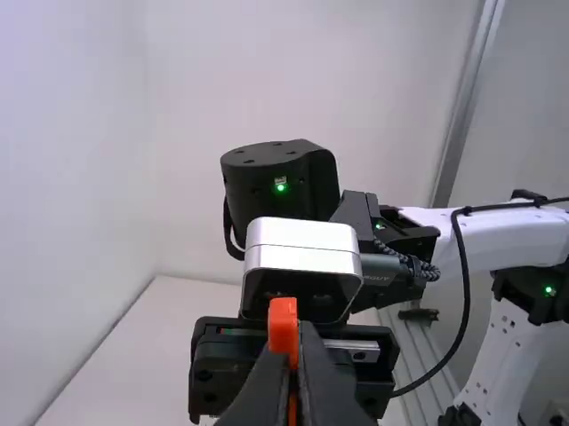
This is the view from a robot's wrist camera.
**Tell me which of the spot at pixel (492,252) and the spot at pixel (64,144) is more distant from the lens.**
The spot at pixel (64,144).

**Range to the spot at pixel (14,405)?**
568 mm.

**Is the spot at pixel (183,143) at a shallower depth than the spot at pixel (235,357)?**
No.

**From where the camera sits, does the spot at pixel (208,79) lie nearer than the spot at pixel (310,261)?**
No.

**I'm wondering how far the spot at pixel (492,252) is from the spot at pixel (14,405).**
742 mm.

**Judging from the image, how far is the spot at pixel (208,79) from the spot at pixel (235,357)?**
855 mm.

